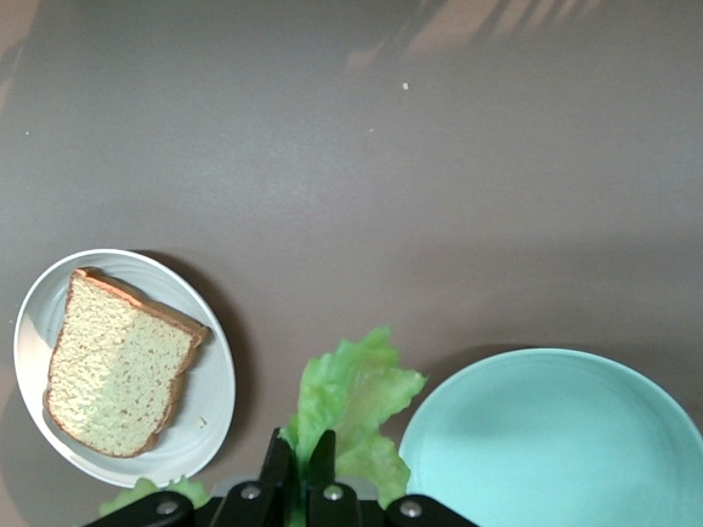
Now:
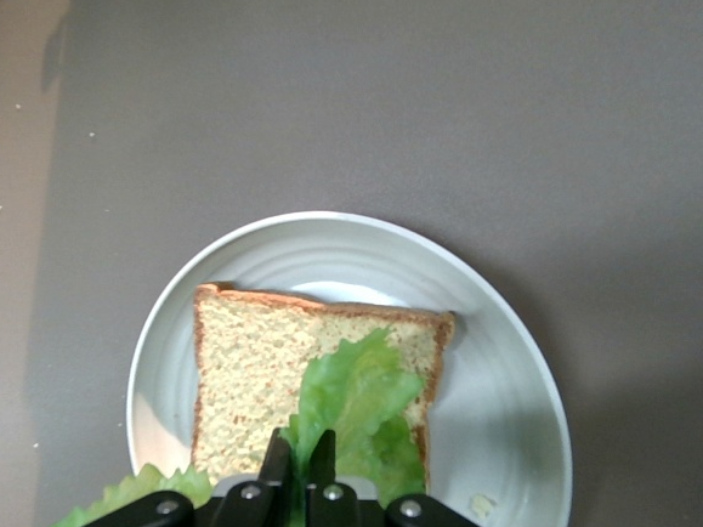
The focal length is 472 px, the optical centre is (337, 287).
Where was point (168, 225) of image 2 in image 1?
[68, 216]
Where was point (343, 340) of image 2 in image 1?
[145, 329]
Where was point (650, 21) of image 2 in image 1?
[340, 224]
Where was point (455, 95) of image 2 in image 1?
[245, 216]
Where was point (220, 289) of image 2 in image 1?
[86, 275]
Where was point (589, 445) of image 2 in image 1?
[256, 412]
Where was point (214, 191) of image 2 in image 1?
[101, 208]
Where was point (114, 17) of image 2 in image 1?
[60, 60]
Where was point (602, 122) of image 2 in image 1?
[306, 263]
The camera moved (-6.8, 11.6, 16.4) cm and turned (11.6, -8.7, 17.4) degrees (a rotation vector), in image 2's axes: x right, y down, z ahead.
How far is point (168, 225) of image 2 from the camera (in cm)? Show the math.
In image 1: (68, 216)
Lens distortion: small
Without the rotation = (68, 216) rotated by (-11.6, 8.7, -17.4) degrees = (160, 380)
Parallax in y = 380 - 225 = 155 px
Pixels from centre = 380 - 287 = 93 px
Depth = (focal length * move down - pixels from centre * move ahead) / parallax = (472 * 11.6 - 93 * 16.4) / 155 = (5475.2 - 1525.2) / 155 = 3950 / 155 = 25.5 cm
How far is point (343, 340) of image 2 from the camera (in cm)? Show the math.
In image 1: (145, 329)
Lens distortion: small
Without the rotation = (145, 329) rotated by (-11.6, 8.7, -17.4) degrees = (252, 469)
Parallax in y = 469 - 340 = 129 px
Pixels from centre = 469 - 287 = 182 px
Depth = (focal length * move down - pixels from centre * move ahead) / parallax = (472 * 11.6 - 182 * 16.4) / 129 = (5475.2 - 2984.8) / 129 = 2490.4 / 129 = 19.3 cm
